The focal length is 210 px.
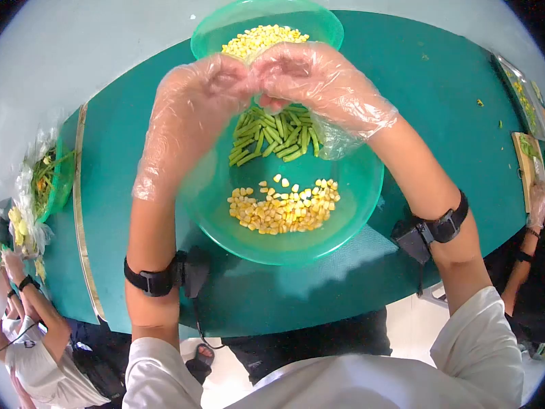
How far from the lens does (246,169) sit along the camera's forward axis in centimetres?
29.5

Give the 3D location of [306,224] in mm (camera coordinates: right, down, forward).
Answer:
(43, 25, 268)

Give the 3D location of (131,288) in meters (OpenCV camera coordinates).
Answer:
(-0.169, 0.098, 0.193)

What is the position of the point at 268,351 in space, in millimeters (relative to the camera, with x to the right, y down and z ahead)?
(-7, 318, 373)

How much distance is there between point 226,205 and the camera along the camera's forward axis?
0.903ft

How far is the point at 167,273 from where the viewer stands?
0.686 feet

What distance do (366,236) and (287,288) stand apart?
136 mm

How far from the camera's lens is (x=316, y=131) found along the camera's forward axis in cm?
20.4

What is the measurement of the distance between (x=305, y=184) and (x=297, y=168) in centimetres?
2.5

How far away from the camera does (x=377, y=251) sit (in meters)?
0.279

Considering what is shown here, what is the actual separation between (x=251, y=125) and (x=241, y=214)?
0.426 feet

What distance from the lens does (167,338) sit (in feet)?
0.729

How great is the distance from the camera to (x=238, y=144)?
29.3cm

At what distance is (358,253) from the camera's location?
0.915 ft

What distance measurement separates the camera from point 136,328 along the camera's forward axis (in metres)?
0.202
